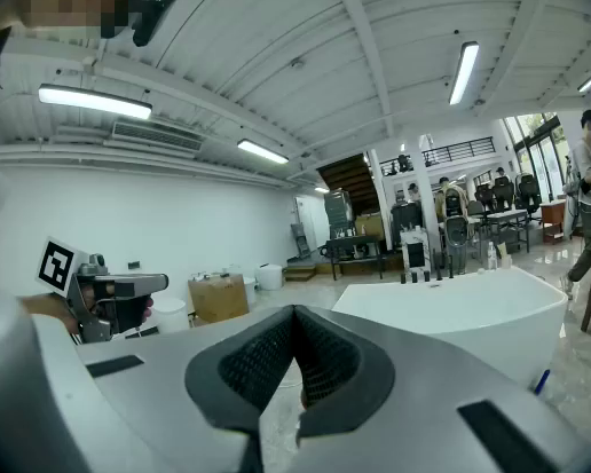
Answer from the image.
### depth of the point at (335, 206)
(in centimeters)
398.1 cm.

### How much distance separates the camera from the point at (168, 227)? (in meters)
2.500 m.

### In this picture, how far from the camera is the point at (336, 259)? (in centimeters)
380.4 cm.

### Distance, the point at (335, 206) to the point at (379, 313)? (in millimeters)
3245 mm.

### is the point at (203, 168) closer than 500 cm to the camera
Yes.

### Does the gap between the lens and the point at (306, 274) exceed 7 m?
No.

